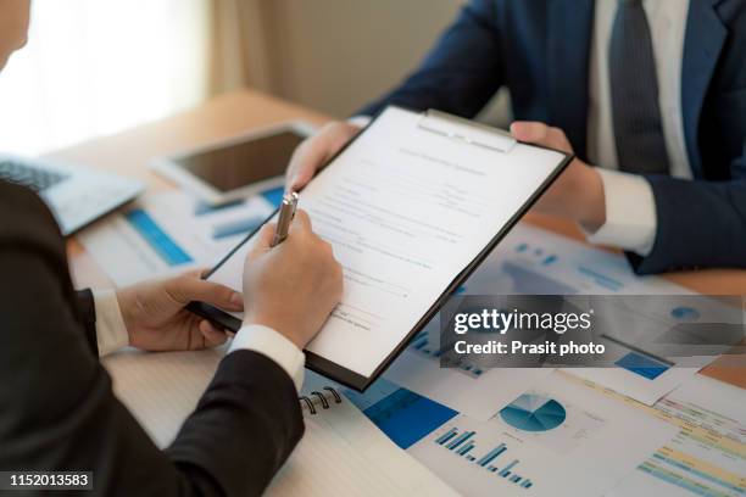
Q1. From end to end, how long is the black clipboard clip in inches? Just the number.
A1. 3.4

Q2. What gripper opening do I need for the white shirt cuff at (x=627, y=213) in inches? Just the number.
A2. 2.8

